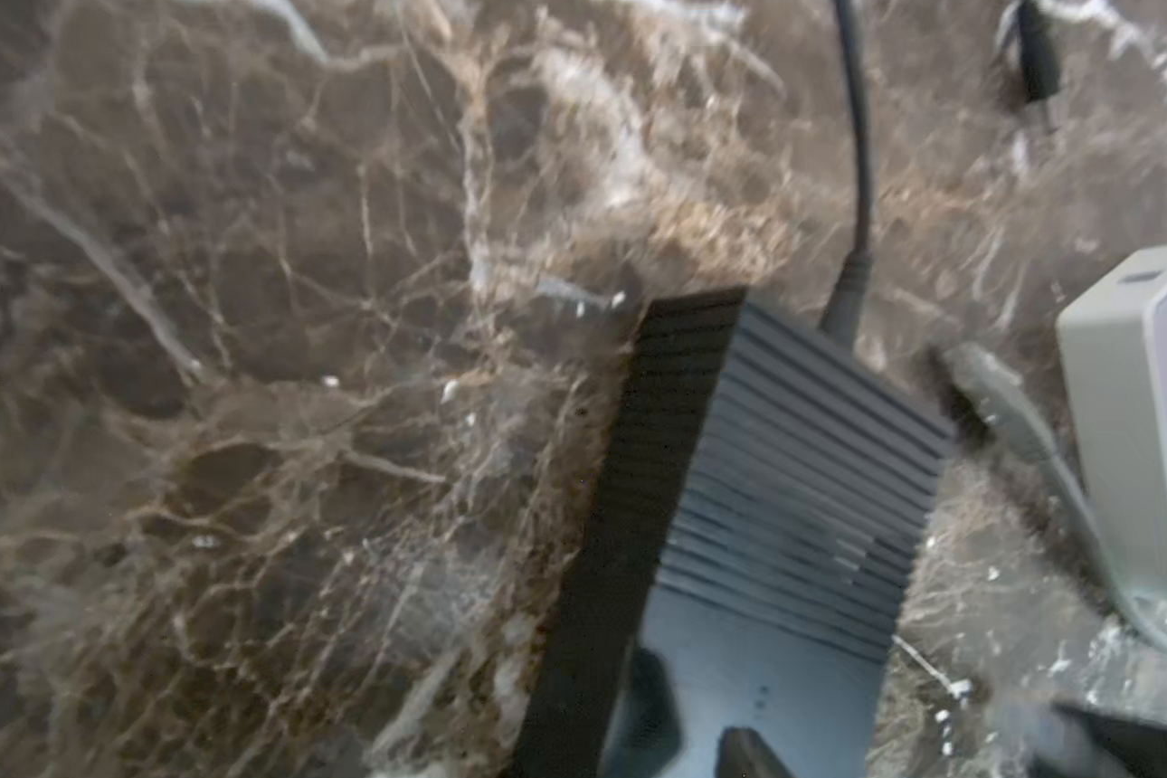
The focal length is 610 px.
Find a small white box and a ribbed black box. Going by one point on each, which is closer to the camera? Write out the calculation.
Small white box: pixel (1152, 334), depth ~ 18.1 cm
Ribbed black box: pixel (766, 488), depth ~ 10.8 cm
Compare the depths: 10.8 < 18.1
Closer to the camera: ribbed black box
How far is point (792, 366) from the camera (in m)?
0.11
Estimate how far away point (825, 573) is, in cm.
11.5
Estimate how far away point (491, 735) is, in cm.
11.6
